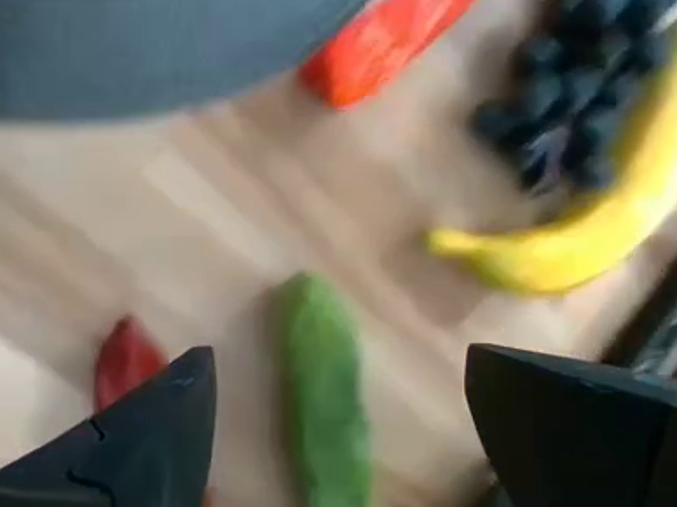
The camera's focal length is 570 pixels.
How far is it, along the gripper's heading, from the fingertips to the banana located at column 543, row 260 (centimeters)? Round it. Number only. 15
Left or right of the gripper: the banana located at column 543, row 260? right
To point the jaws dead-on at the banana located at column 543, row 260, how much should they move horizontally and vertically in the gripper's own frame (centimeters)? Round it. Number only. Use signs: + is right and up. 11, -3
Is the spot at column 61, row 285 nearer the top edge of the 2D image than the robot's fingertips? yes
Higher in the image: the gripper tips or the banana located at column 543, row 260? the banana located at column 543, row 260
